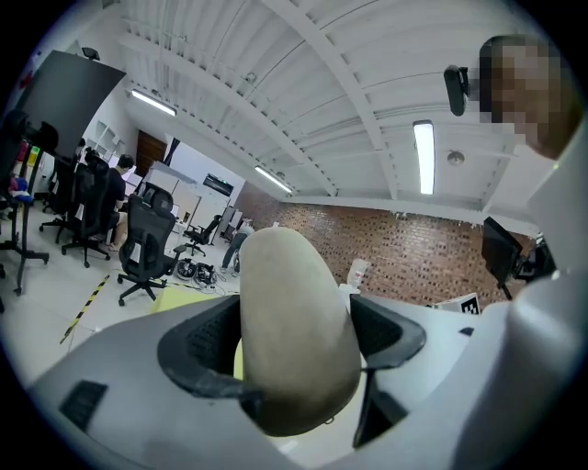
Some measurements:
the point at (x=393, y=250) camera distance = 2.112 meters
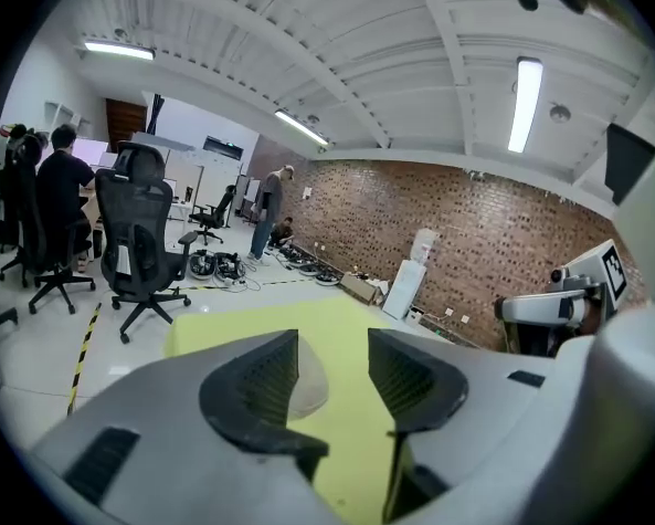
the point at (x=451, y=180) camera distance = 1.954 meters
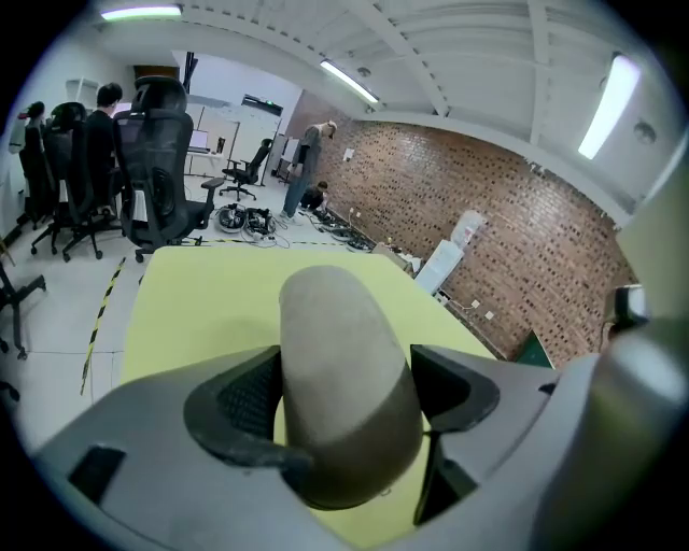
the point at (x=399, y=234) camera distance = 2.670 meters
